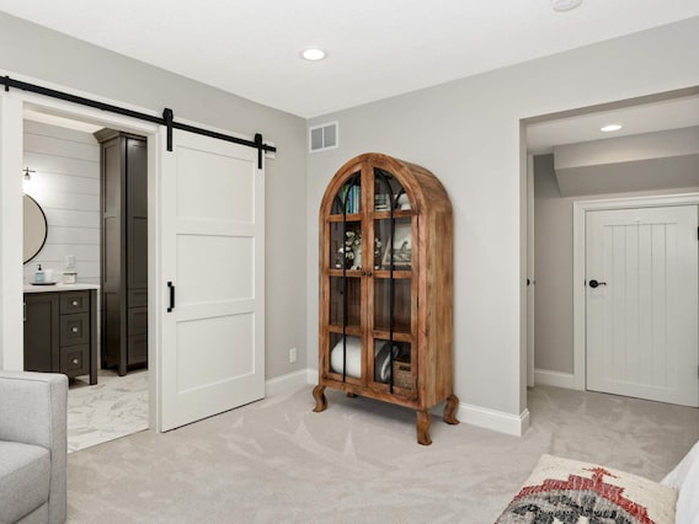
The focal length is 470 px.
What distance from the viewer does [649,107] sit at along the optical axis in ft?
10.7

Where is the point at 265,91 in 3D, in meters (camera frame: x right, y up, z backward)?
(-0.64, 1.29, -3.55)

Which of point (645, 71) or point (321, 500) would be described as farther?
point (645, 71)

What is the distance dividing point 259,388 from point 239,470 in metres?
1.25

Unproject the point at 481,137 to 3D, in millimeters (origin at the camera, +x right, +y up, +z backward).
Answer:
(909, 860, -3293)

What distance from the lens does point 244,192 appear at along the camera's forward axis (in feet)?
12.0

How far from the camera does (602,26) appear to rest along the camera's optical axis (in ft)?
8.63

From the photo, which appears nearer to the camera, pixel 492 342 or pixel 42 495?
pixel 42 495

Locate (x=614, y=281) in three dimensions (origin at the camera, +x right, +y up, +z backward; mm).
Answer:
(2292, -166, -4179)

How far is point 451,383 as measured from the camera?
3352 mm

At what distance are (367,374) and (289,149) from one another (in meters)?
2.03

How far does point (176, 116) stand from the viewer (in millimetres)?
3202

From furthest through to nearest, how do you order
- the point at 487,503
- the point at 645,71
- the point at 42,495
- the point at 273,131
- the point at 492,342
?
the point at 273,131
the point at 492,342
the point at 645,71
the point at 487,503
the point at 42,495

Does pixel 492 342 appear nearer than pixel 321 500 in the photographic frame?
No

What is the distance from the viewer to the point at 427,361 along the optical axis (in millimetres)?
3017

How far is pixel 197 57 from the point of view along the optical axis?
2.94m

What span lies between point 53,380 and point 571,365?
13.4 feet

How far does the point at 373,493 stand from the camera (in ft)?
7.71

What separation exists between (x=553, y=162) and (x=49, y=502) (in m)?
4.42

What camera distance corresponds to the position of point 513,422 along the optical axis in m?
3.16

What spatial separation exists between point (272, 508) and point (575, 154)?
365cm

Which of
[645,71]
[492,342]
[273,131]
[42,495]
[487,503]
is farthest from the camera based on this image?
[273,131]

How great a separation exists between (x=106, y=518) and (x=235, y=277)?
1850 millimetres
